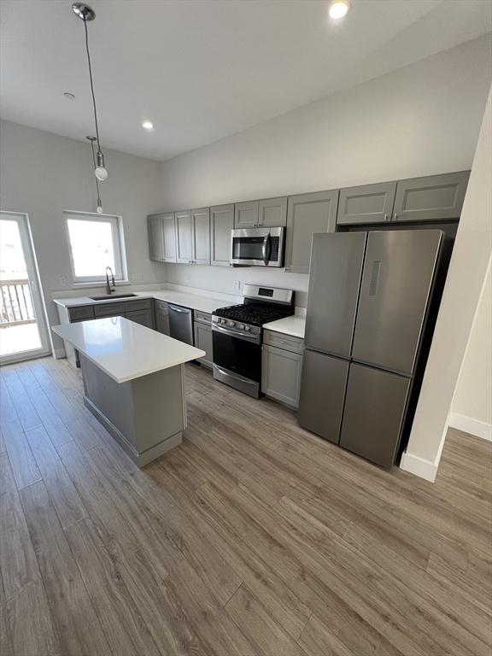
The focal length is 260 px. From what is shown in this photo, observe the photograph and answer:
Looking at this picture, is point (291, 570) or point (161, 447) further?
point (161, 447)

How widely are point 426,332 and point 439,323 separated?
0.53 feet

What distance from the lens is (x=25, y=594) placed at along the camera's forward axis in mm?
1325

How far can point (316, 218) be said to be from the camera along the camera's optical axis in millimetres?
2578

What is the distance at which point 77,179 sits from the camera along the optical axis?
13.0 feet

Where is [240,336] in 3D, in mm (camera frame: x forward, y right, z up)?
(3049, -64, -94)

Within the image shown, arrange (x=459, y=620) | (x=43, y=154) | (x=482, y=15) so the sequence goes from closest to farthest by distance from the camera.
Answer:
(x=459, y=620)
(x=482, y=15)
(x=43, y=154)

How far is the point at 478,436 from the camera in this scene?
261 centimetres

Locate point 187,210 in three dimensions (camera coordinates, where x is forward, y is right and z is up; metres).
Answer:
(4.00, -0.88, 1.77)

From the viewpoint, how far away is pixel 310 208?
2611 millimetres

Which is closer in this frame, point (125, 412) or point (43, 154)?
point (125, 412)

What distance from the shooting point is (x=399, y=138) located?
2.33 m

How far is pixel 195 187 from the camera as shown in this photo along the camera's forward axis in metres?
4.30

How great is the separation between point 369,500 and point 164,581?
1.41 m

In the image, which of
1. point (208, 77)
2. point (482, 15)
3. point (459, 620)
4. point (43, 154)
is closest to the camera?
point (459, 620)

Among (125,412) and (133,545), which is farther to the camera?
(125,412)

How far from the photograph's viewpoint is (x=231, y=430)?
2.58 m

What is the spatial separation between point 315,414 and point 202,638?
166 centimetres

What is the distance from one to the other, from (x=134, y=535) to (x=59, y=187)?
4.47 meters

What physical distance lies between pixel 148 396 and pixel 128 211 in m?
3.83

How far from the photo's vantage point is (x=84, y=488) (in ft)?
6.33

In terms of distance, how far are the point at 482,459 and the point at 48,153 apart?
6.15m

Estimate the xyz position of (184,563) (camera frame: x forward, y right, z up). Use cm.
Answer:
(148, -34, -132)
